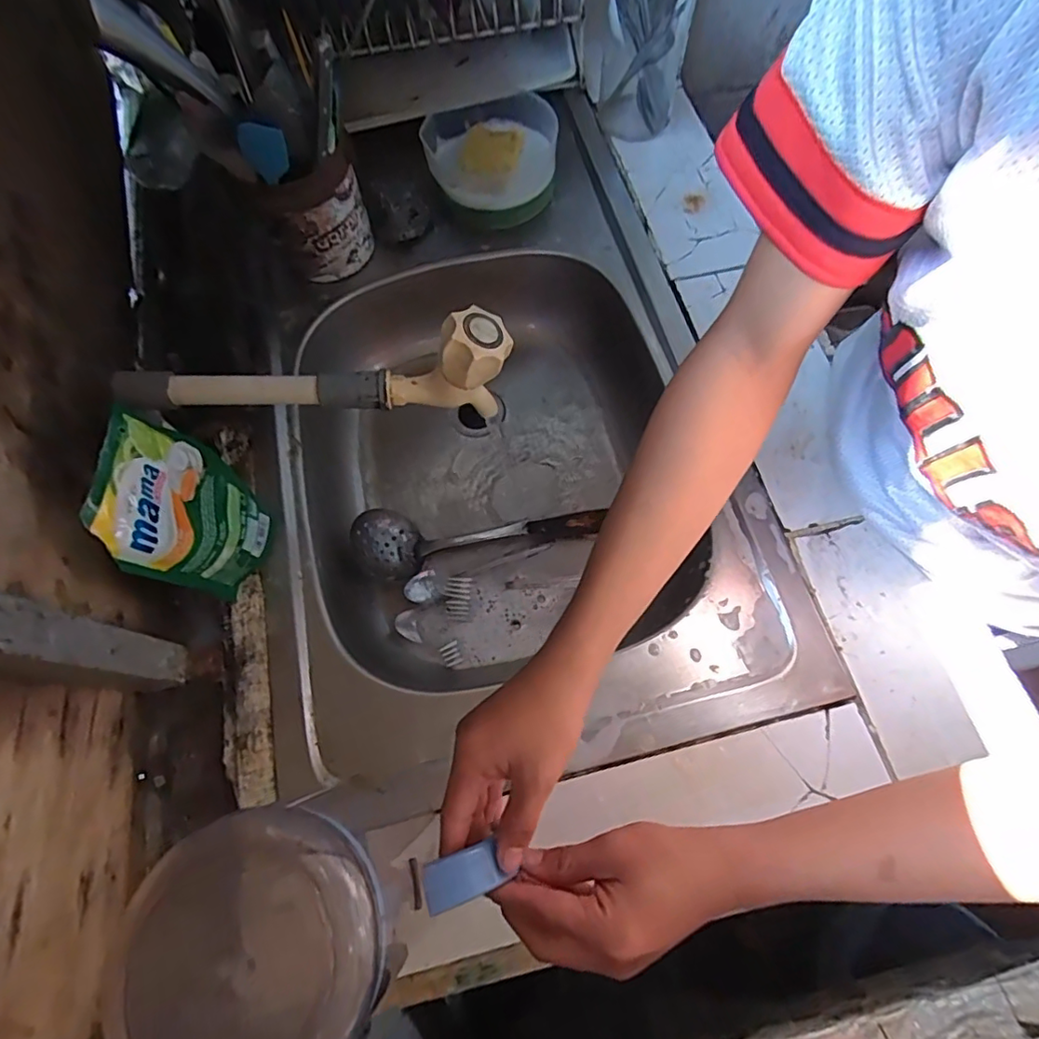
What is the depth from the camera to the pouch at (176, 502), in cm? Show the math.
Edge pixels: (92, 480), (270, 535)
Actual size across the view ≈ 14.7 cm
Apparent size = √((270 - 92)² + (535 - 480)²) = 186 px
Focal length ≈ 550 px
Distance = focal length × actual size / apparent size = 550 × 14.7 / 186 = 43.5 cm
